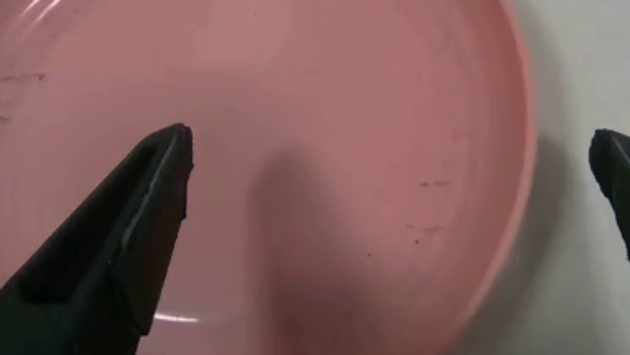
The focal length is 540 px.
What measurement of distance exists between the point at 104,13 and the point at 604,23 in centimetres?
17.7

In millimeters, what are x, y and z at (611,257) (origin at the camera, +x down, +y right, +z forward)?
(23, 84, 148)

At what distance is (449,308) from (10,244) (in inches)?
5.44

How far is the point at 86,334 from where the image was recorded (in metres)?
0.076

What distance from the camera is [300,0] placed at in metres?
0.192

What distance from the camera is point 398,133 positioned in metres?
0.168

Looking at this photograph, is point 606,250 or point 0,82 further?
point 0,82

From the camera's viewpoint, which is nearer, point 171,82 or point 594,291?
point 594,291

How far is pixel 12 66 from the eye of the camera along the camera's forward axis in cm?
19.5

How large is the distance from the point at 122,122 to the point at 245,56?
48 millimetres

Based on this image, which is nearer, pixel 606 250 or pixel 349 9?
pixel 606 250

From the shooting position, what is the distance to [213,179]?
0.177 m

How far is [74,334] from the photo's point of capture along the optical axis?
73 millimetres

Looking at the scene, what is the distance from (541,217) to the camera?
6.13 inches

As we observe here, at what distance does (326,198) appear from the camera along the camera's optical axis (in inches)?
6.59

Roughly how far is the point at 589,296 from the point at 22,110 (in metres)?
0.192

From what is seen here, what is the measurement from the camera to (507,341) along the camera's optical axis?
0.482 ft

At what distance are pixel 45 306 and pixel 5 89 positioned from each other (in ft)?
0.477

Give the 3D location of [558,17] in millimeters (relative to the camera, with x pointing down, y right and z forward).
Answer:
(-55, 84, 178)

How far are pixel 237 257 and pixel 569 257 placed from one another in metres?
0.097

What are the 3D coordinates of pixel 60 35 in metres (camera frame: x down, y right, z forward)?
(-0.052, -0.092, 0.200)
